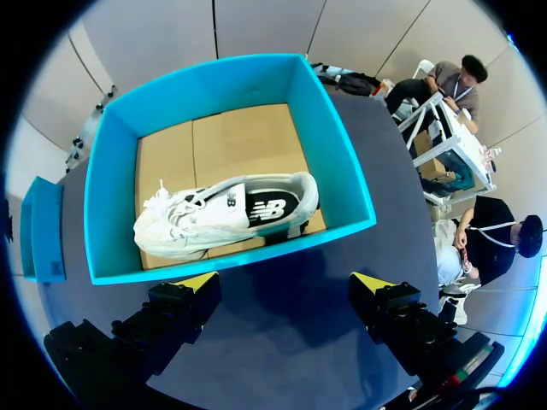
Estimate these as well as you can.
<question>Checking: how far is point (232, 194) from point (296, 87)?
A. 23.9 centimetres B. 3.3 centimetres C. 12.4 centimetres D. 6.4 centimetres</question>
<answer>A</answer>
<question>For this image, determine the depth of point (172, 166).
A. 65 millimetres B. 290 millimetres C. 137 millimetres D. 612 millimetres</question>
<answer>B</answer>
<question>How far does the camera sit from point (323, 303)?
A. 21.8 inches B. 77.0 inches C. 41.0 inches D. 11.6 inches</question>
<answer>D</answer>
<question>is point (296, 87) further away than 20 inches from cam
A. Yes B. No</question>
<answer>B</answer>
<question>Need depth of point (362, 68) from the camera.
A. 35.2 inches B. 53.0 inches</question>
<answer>B</answer>
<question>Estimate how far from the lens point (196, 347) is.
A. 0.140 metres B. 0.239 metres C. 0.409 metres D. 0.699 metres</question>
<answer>B</answer>
